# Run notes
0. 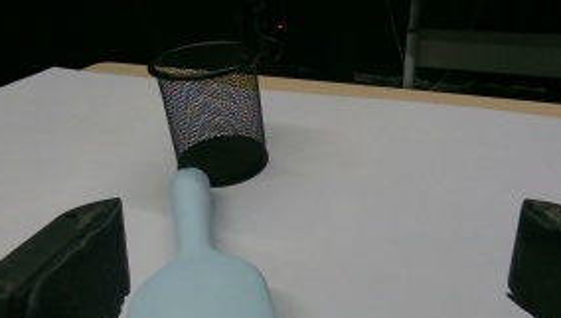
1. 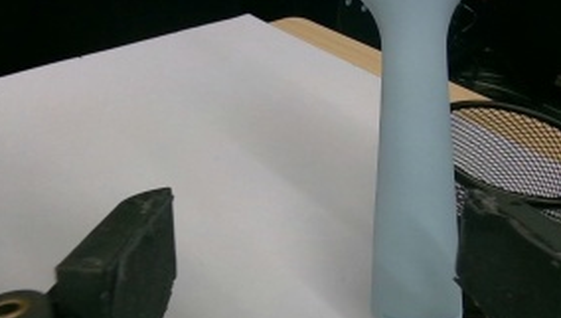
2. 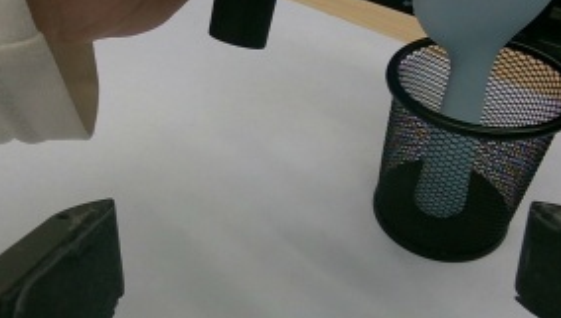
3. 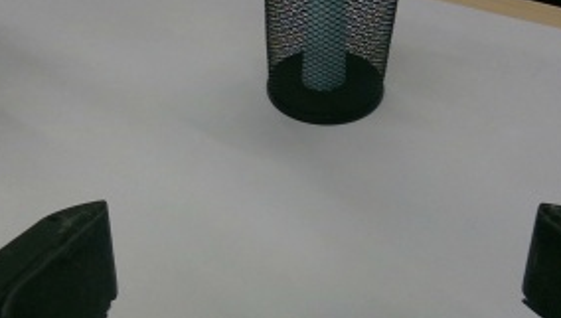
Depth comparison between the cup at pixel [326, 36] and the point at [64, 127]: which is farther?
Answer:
The point at [64, 127].
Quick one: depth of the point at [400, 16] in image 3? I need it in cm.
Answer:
38.4cm.
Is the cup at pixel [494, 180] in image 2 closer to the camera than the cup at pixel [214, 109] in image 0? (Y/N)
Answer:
Y.
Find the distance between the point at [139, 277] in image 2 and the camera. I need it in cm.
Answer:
24.6cm.
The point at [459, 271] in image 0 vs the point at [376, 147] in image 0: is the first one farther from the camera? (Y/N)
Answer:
N.
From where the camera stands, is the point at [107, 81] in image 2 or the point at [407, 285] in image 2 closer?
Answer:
The point at [407, 285] in image 2.
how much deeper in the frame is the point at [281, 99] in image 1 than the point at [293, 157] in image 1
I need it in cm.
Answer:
7.6cm.
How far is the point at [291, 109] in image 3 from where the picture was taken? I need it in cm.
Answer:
28.8cm.
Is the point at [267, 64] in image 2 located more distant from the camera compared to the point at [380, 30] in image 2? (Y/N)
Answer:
N.
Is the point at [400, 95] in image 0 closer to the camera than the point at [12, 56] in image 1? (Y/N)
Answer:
Y.
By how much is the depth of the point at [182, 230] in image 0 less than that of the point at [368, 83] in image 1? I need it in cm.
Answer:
20.7cm.
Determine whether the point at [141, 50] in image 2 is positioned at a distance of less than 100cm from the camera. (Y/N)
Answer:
Y.
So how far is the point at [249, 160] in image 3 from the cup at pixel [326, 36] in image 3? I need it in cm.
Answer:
8.5cm.
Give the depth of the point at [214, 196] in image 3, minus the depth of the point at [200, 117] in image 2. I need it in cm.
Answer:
-11.5cm.
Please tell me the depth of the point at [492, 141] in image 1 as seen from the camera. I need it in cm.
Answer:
25.8cm.
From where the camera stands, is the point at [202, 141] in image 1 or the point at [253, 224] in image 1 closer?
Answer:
The point at [253, 224] in image 1.
